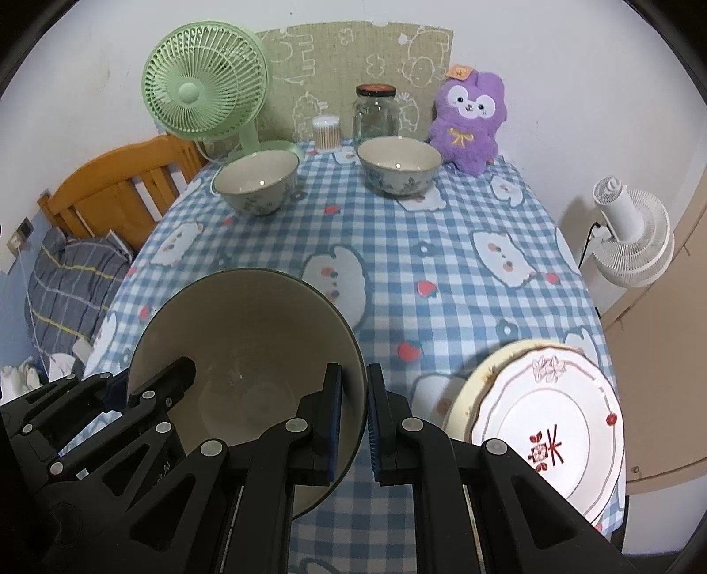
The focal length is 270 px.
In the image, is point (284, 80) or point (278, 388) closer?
point (278, 388)

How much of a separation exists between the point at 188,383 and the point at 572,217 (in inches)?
37.48

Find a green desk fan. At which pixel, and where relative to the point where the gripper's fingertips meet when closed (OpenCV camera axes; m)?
(203, 93), offset (-0.201, -0.320, 0.115)

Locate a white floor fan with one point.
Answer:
(632, 234)

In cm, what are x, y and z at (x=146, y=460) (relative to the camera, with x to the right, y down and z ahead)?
(-6.9, 5.3, 6.0)

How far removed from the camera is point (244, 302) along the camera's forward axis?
0.476ft

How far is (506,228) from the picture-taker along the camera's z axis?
352mm

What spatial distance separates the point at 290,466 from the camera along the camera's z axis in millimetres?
64

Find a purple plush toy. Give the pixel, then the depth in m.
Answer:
[469,119], 0.365 m

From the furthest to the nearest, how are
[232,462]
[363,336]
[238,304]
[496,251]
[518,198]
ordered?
[518,198] → [496,251] → [363,336] → [238,304] → [232,462]

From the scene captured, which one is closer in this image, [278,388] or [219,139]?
[278,388]

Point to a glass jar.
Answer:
(376, 113)

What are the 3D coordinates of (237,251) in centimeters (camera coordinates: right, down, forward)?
(-15.3, -6.9, 33.9)

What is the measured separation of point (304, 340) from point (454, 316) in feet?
0.601

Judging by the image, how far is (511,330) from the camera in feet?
0.837

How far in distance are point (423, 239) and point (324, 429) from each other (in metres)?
0.304

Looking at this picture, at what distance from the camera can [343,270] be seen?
0.312 metres

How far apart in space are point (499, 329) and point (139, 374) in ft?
1.008

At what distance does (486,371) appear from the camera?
0.639 ft

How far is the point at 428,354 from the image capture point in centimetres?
25.0

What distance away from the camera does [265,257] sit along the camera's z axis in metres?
0.329
